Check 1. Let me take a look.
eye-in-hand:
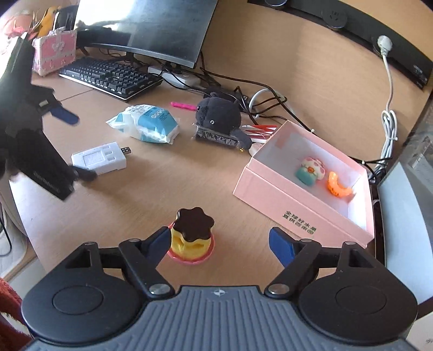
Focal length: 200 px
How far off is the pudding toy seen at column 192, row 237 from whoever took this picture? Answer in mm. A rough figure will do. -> 178 mm.
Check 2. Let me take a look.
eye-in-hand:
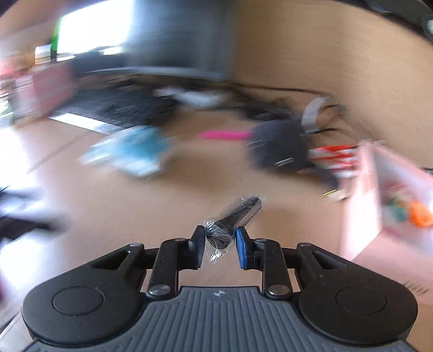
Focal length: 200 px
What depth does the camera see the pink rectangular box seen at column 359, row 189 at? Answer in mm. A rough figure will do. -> 179 mm.
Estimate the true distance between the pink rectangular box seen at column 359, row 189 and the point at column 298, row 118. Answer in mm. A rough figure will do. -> 205 mm.
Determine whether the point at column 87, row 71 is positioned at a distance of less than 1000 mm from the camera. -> Yes.
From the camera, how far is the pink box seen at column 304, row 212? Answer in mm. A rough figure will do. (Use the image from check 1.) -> 235 mm.
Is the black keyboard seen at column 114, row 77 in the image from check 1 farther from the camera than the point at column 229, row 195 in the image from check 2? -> Yes.
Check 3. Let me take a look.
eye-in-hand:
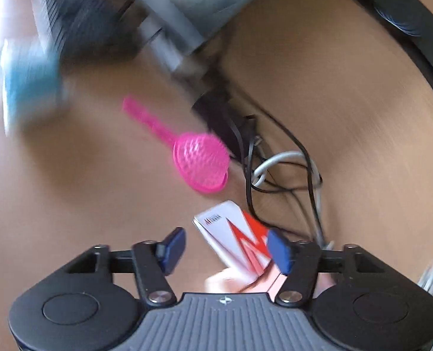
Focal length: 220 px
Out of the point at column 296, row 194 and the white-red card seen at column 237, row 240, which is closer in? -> The white-red card seen at column 237, row 240.
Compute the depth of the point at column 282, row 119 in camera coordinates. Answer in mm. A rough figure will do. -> 319 mm.
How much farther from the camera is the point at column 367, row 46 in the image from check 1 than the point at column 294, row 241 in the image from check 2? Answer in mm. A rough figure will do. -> 85 mm.
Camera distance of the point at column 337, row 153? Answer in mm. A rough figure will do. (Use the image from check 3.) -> 282 mm.
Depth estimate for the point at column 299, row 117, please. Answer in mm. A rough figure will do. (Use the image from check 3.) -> 304 mm.
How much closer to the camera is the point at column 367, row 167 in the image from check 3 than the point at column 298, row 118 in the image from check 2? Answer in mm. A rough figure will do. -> 81 mm.
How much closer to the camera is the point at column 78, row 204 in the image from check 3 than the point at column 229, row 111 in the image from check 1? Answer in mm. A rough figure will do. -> 198 mm.
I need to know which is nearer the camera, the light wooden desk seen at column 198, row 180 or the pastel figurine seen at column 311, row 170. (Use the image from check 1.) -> The light wooden desk.
